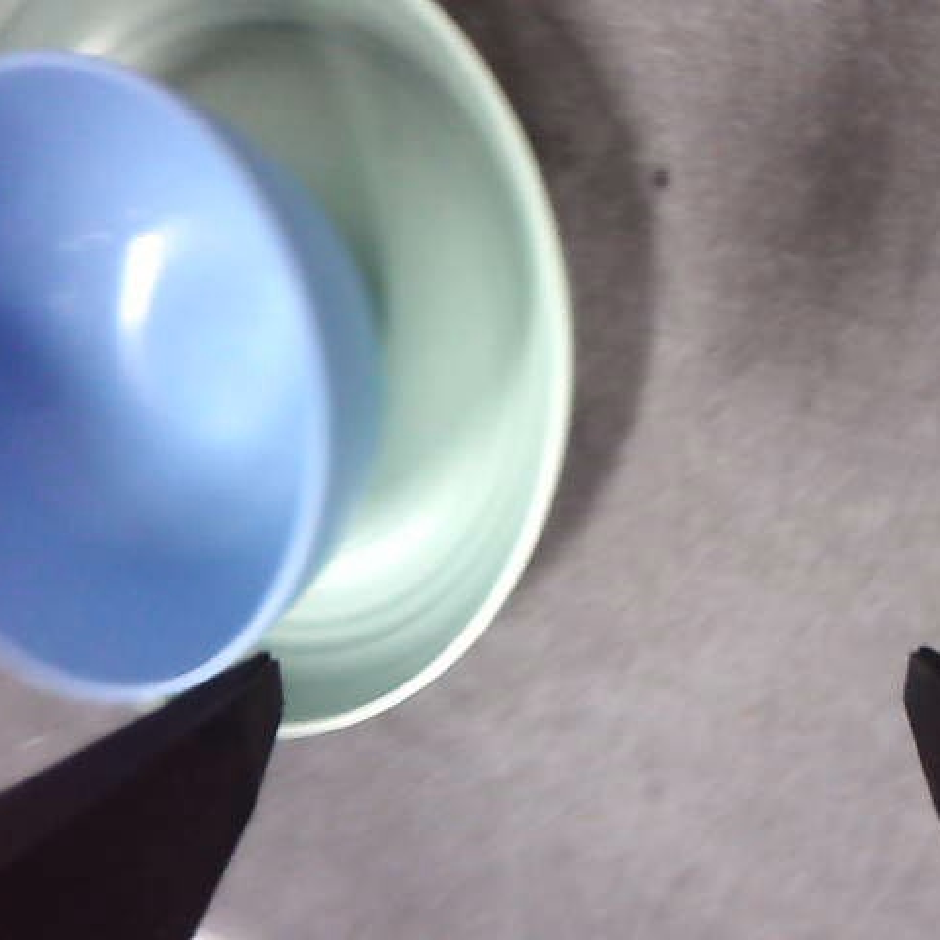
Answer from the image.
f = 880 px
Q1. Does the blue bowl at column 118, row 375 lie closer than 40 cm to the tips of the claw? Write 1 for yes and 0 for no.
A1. 1

